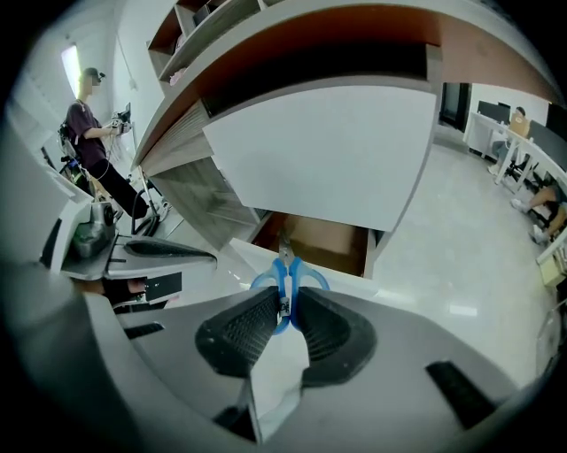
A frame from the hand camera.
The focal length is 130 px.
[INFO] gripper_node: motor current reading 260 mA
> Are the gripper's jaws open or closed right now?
Closed on something
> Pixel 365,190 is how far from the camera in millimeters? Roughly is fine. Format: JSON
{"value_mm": 101}
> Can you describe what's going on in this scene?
A gripper holds a pair of blue-handled scissors in front of a white-fronted cabinet with an open drawer below. The room is bright with a shiny pale floor, and a person in a cap and dark clothes stands at the left holding some equipment. More people are seated near white desks on the right.
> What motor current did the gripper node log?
The gripper node logged a motor current of 260 mA.
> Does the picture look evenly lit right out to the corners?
No, the room is bright but the corners fade to black around the round fisheye view.
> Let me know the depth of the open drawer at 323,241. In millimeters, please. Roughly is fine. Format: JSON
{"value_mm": 255}
